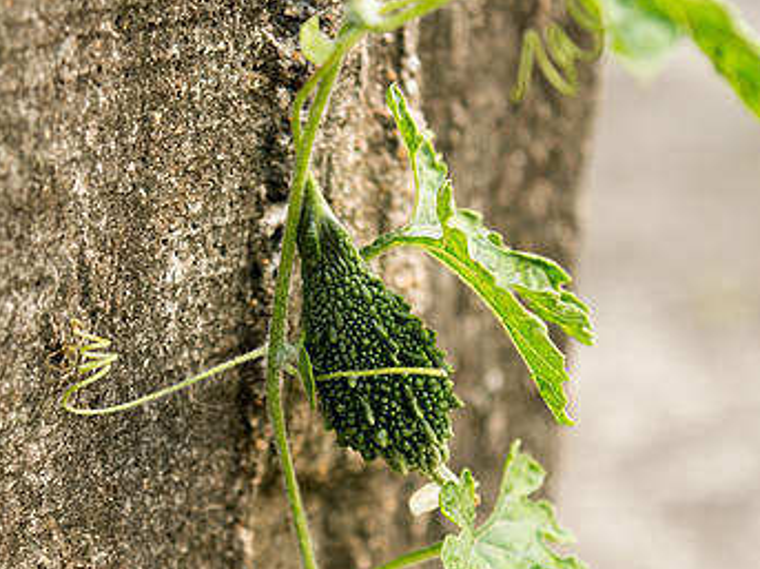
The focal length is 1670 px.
What's the span of the bitter gourd at x=366, y=346 along its longest direction? (Unit: m) Leave out the unit.

0.063

Give the 3D distance separating the green leaf at x=490, y=264 and the bitter gourd at x=366, y=346. (Unit: m) Leave out the unit.

0.030

Sanity check: how long is the green leaf at x=490, y=264 really? (Unit: m) Leave out the unit.

0.075

